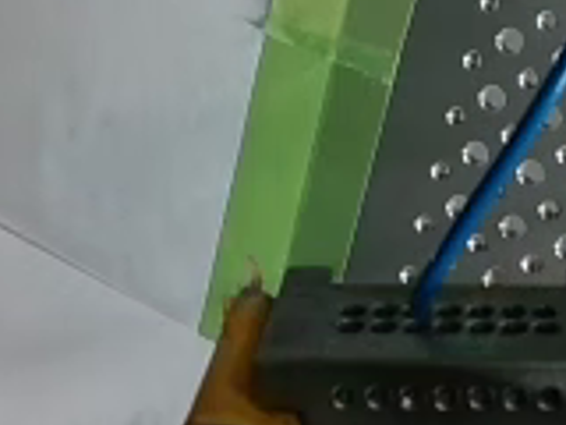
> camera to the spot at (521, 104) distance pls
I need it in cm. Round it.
35 centimeters
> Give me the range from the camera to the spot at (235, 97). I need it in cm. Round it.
39 centimeters
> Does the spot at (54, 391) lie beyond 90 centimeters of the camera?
No
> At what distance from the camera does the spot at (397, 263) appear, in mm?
377 millimeters
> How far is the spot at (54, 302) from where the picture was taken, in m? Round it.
0.45 meters
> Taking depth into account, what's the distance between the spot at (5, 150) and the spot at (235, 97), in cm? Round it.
11 centimeters
